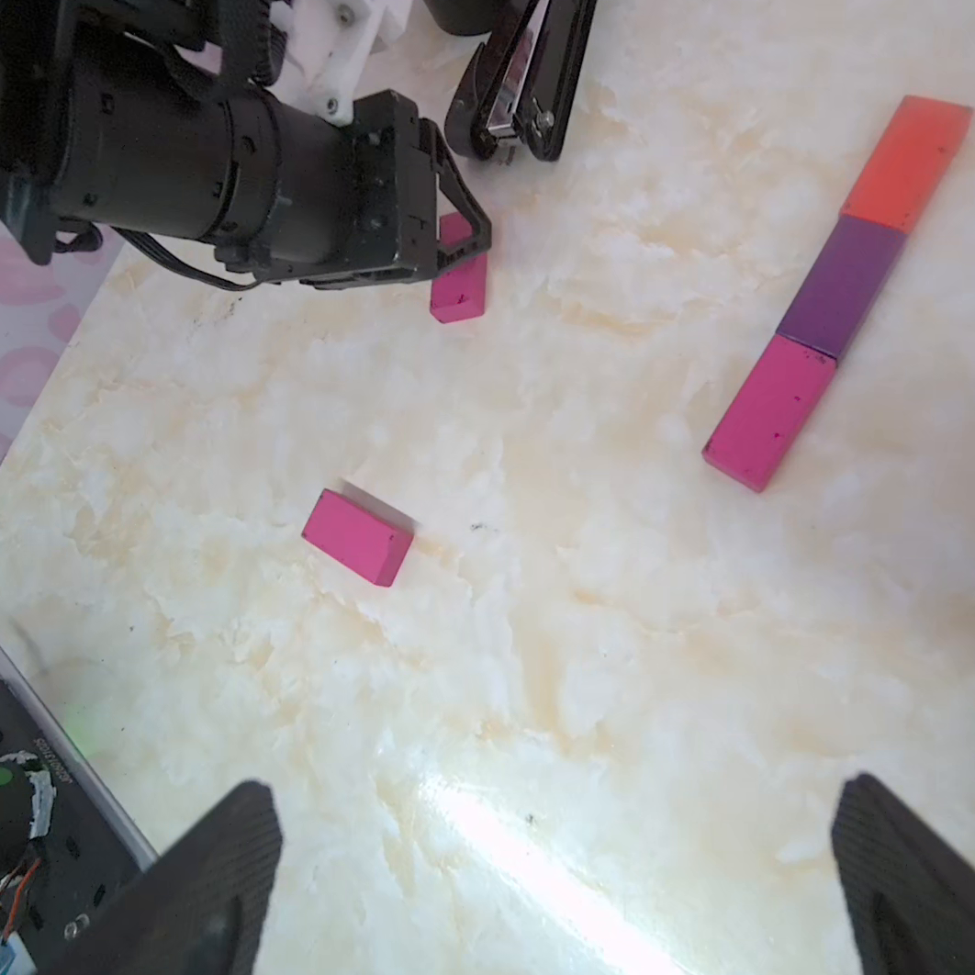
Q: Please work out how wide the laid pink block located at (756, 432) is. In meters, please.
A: Looks like 0.030 m.
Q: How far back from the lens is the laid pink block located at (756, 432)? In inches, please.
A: It's 10.5 in away.
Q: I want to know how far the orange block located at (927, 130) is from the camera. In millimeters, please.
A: Roughly 274 mm.
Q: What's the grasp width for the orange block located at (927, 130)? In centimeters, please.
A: That'd be about 3.1 cm.
